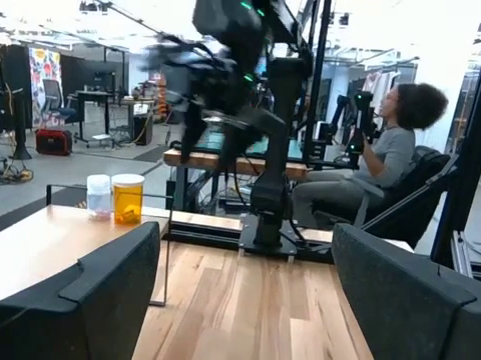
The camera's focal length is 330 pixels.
The spot at (276, 149) lies at roughly 63cm from the camera.
Seen from the camera, the pale bottle located at (101, 196) lies at a depth of 48cm.
Between the spot at (53, 74) and the spot at (479, 118), the one more in the foreground is the spot at (479, 118).
Seen from the camera, of the spot at (129, 21) and the spot at (172, 335) the further one is the spot at (129, 21).
From the viewpoint of this photo, the spot at (41, 58) is 500cm away.
In this image, the depth of the spot at (419, 171) is roughly 151cm.
